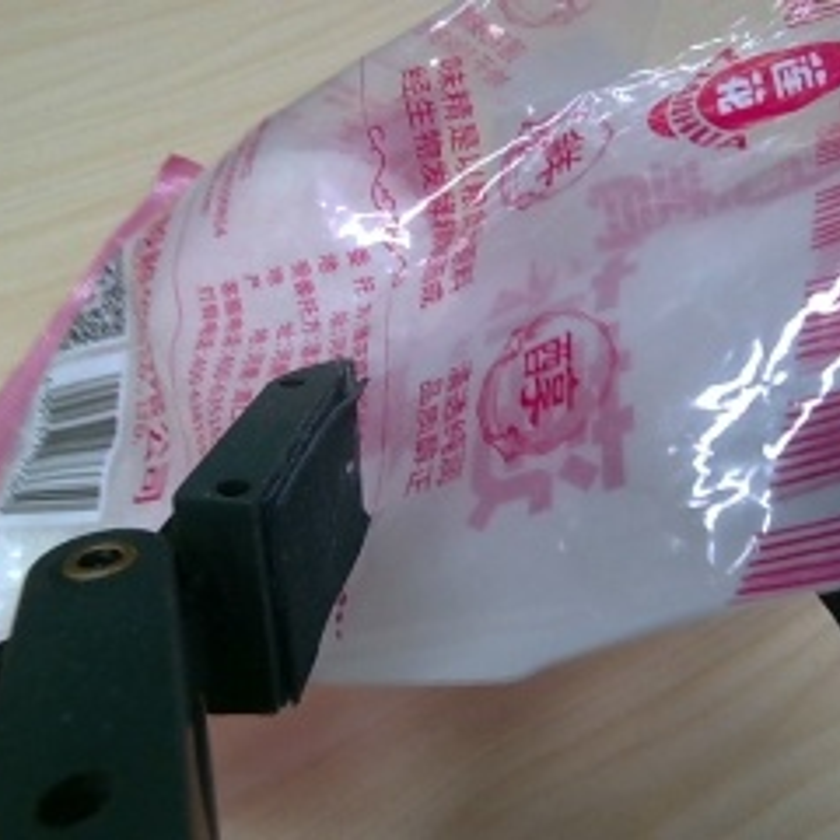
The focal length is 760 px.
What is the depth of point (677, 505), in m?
0.072
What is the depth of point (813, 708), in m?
0.138
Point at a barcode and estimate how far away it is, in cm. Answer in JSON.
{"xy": [64, 463], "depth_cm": 15.4}
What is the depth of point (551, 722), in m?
0.137
